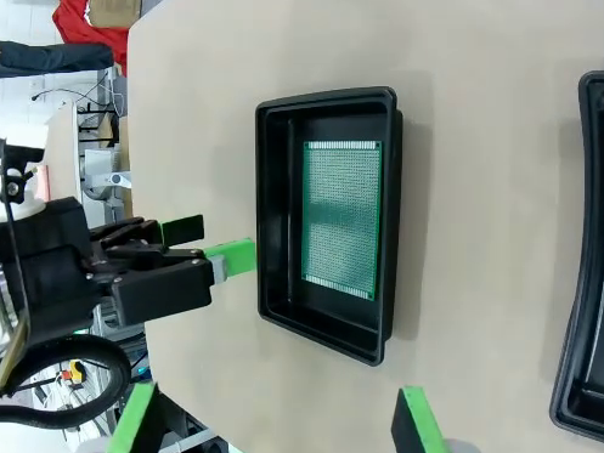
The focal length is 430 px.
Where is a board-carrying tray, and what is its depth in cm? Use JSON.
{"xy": [327, 146], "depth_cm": 33.4}
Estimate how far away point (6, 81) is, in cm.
250.1
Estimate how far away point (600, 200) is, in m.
0.171
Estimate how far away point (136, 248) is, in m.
0.280
